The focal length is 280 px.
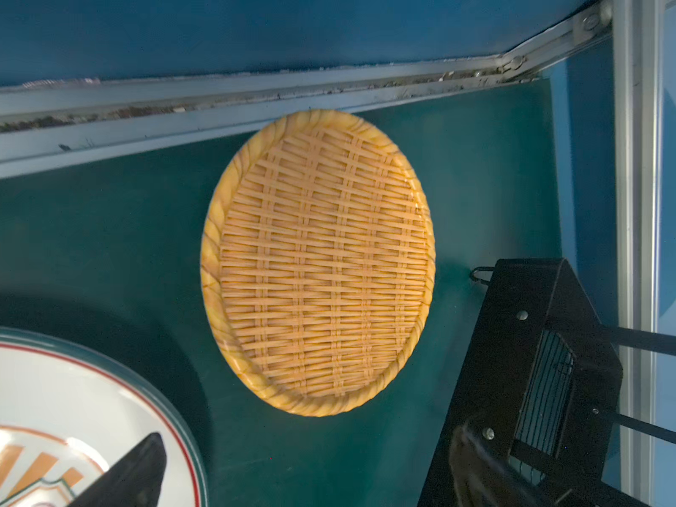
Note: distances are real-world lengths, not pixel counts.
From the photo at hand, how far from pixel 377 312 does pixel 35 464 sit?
197 mm

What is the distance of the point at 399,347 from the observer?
0.217 meters

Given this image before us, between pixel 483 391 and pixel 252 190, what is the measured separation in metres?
0.233

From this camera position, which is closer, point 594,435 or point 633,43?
point 633,43

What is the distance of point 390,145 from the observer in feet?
0.677

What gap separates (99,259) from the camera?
123mm

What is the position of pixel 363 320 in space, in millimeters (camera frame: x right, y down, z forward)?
(17, 46, 207)

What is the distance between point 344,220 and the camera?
20.2cm

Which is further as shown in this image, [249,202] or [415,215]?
[415,215]

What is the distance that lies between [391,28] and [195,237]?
0.213m

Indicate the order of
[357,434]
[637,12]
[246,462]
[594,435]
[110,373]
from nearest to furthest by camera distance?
[110,373] → [246,462] → [357,434] → [637,12] → [594,435]

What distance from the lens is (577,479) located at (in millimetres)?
180

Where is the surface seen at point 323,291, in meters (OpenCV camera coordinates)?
(-0.011, 0.025, 0.192)

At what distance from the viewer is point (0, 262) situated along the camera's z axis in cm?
10.2

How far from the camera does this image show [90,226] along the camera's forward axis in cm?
12.2

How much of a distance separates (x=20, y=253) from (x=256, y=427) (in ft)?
0.486

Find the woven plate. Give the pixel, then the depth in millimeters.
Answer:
(320, 263), 192 millimeters

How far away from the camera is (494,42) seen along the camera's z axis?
0.356 meters
